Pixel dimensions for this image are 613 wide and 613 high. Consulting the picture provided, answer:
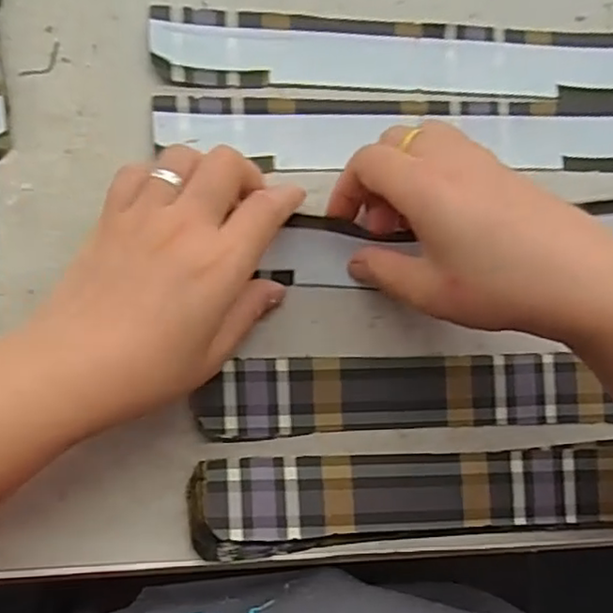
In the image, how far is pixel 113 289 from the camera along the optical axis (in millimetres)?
241

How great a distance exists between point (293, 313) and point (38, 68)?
163mm

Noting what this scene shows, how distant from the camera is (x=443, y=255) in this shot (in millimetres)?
255

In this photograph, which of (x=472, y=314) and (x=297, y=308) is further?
(x=297, y=308)

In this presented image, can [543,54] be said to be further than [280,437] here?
Yes

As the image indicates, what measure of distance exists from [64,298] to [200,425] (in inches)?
3.47

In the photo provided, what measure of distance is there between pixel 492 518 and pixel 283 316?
13.9 cm

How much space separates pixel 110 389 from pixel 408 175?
0.470 ft

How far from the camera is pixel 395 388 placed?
0.319m

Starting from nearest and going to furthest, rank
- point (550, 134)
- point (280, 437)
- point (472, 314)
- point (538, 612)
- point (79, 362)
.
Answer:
1. point (79, 362)
2. point (472, 314)
3. point (280, 437)
4. point (550, 134)
5. point (538, 612)

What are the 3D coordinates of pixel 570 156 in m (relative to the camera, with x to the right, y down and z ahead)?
(0.134, -0.074, 0.349)

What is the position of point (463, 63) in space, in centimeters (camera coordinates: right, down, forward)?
(7.8, -12.0, 34.6)

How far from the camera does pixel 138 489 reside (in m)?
0.287

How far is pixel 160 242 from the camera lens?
0.251m

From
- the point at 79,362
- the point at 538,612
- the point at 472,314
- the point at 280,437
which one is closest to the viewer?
the point at 79,362

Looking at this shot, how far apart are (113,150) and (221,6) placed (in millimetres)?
88

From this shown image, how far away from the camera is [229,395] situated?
0.297 meters

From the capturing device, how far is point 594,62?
0.360m

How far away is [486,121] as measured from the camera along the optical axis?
1.131 feet

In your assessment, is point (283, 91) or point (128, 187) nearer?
point (128, 187)

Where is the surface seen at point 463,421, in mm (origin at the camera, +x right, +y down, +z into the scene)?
(78, 59, 318)

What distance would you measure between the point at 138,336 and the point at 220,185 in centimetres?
7.4

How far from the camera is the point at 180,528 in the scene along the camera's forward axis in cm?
28.2
